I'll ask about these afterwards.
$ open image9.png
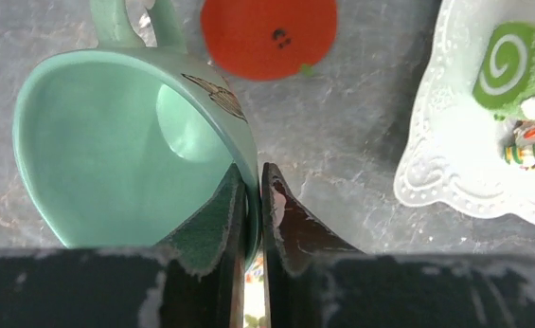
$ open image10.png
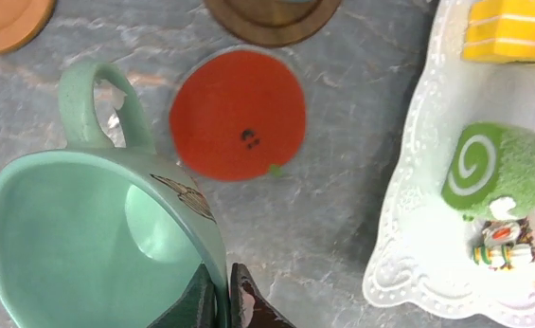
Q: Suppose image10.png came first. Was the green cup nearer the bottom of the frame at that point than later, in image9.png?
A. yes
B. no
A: A
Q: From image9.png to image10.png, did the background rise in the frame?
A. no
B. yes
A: A
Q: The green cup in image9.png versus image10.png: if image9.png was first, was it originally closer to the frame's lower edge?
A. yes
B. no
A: B
